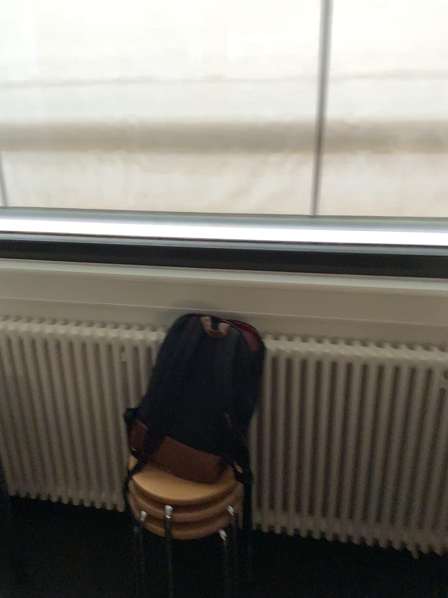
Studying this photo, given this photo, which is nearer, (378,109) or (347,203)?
(378,109)

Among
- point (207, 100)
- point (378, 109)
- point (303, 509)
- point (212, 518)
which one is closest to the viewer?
point (212, 518)

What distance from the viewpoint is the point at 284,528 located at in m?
1.83

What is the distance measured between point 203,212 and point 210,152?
212mm

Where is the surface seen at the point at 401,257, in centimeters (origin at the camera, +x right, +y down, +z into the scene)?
(56, -11, 158)

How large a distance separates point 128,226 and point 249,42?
0.72m

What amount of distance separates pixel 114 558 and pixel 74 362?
74 cm

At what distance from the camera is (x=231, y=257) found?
1614 millimetres

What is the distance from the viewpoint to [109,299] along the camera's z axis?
1.68 metres

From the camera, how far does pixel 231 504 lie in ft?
4.98

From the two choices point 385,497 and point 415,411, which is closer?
point 415,411

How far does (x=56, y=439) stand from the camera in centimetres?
186

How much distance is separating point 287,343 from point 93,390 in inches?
27.5

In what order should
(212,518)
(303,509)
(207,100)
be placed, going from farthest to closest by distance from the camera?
(303,509), (207,100), (212,518)

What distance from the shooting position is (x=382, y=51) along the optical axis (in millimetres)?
1498

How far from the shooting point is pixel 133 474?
4.79ft

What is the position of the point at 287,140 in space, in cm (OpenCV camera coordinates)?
(21, -50, 165)

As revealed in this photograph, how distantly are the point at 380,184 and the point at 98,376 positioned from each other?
1152mm

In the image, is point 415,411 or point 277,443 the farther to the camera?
point 277,443

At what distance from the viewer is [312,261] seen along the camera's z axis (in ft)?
5.22

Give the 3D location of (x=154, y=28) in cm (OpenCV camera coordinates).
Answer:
(-22, -85, 161)

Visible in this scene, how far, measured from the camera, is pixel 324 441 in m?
1.69

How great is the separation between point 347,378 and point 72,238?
1.04 m
